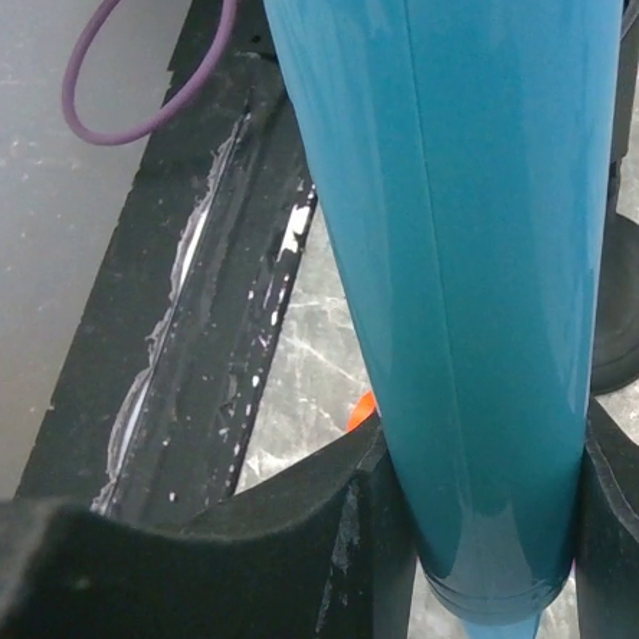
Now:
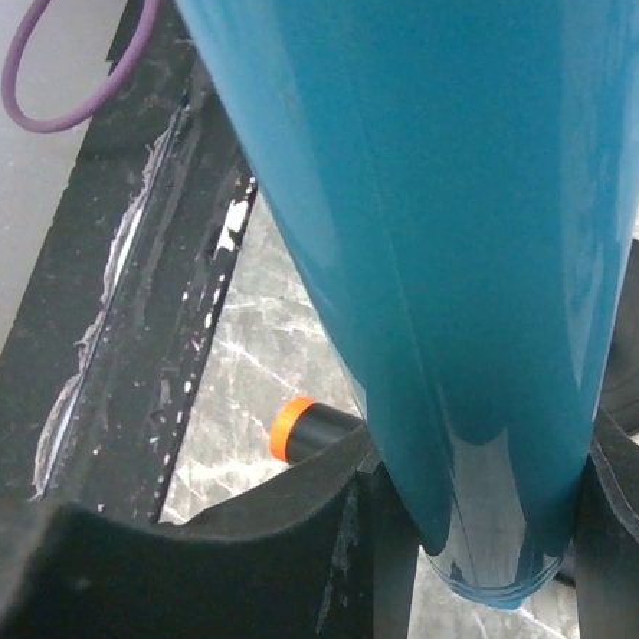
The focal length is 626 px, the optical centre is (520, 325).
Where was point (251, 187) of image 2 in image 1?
[312, 194]
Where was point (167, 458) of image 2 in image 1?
[237, 449]
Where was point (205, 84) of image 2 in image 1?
[266, 95]
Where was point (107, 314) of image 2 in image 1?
[174, 311]
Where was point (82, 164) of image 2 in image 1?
[146, 169]
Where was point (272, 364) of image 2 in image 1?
[338, 360]
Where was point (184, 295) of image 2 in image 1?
[250, 294]
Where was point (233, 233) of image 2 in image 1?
[297, 236]
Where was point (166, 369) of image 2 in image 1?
[234, 364]
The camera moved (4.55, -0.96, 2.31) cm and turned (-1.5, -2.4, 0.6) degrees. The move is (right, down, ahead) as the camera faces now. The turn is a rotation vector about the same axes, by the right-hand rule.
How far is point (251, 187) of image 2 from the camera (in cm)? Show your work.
Match in image 1: (312, 194)
Lens distortion: small
Without the rotation = (312, 194) rotated by (1.5, 2.4, -0.6) degrees = (338, 181)
Disparity in x = 338 - 251 = 87 px
Pixels from centre = 338 - 520 = -182 px
Depth = (focal length · move right - pixels from centre · move ahead) / disparity = (626 · 4.55 - (-182) · 2.31) / 87 = (2848.3 - (-420.42)) / 87 = 3268.72 / 87 = 37.6 cm
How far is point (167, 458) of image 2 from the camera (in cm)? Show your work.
Match in image 1: (237, 449)
Lens distortion: small
Without the rotation = (237, 449) rotated by (1.5, 2.4, -0.6) degrees = (270, 433)
Disparity in x = 270 - 167 = 103 px
Pixels from centre = 270 - 520 = -250 px
Depth = (focal length · move right - pixels from centre · move ahead) / disparity = (626 · 4.55 - (-250) · 2.31) / 103 = (2848.3 - (-577.5)) / 103 = 3425.8 / 103 = 33.3 cm
